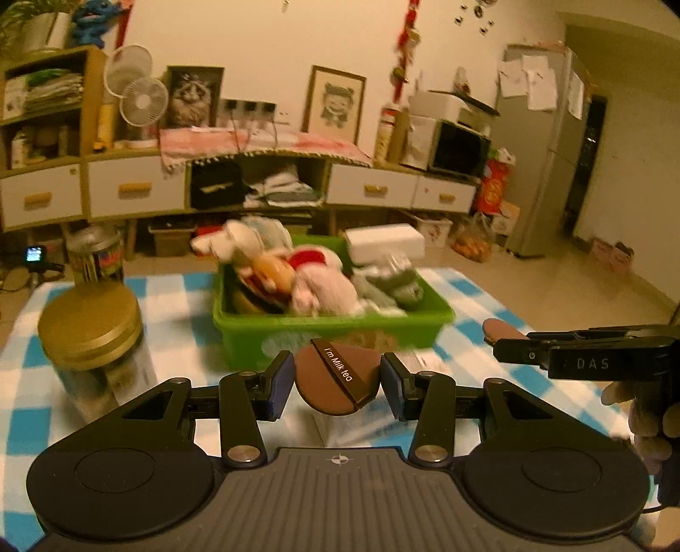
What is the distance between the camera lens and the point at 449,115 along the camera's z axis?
1.30 metres

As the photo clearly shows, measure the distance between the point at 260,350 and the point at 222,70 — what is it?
4.203 feet

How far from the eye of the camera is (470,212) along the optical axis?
1.77 m

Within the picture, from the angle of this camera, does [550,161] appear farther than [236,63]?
Yes

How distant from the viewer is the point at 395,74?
4.554 ft

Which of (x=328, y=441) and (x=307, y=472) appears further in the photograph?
(x=328, y=441)

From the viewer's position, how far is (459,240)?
5.659 feet

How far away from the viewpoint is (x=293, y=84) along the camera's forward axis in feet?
3.99

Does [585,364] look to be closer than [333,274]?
Yes

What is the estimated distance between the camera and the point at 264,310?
0.33m

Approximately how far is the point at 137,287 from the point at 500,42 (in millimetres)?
2491

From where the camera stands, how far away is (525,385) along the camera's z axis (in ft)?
1.12

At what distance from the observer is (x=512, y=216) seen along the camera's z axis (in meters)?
1.84

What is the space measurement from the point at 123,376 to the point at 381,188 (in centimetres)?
134.8

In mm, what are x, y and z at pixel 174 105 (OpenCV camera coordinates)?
(-673, -742, 1018)

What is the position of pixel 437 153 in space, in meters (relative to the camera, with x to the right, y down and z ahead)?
(0.473, -0.645, 1.389)

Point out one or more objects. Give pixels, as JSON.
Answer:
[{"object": "gold-lidded glass jar", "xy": [91, 335]}]

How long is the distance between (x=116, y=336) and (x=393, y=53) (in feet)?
5.82
